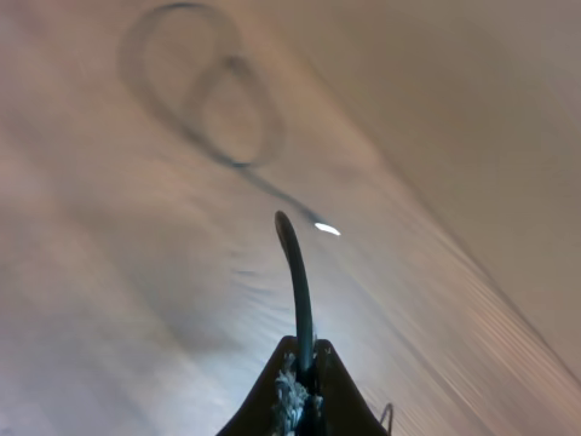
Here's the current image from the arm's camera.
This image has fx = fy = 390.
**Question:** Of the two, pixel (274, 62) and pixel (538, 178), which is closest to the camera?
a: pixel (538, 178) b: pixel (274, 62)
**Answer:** a

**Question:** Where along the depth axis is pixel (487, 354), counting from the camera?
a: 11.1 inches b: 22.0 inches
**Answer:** b

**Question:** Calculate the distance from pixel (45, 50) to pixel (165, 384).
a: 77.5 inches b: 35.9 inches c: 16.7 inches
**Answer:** c

